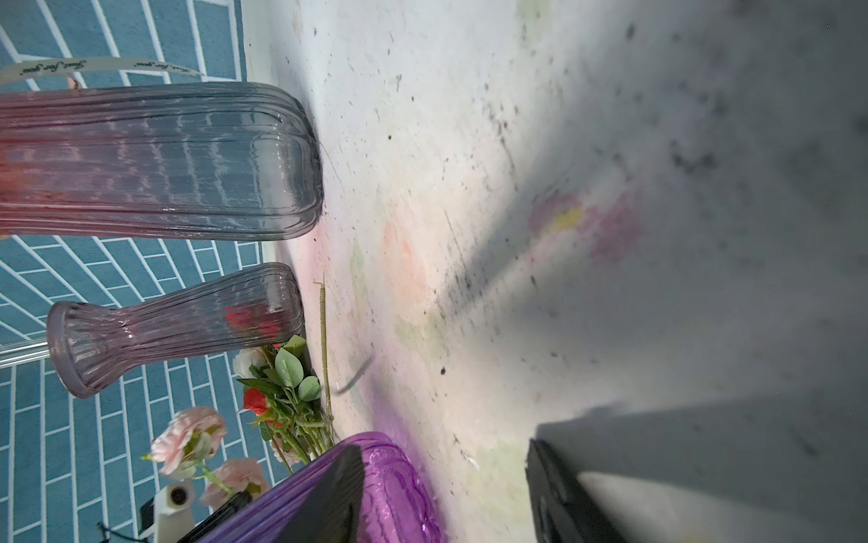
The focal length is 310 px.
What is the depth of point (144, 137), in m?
0.165
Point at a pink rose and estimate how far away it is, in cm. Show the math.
Location: (191, 438)
Edge pixels: (169, 425), (207, 458)
Span in the image = sqrt((207 - 169)^2 + (458 - 425)^2) = 50 px
Physical span: about 6.4 cm
Distance = focal length * physical span / span in the image = 310 * 6.4 / 50 = 39.7 cm
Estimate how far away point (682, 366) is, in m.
0.060
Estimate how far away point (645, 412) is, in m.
0.068
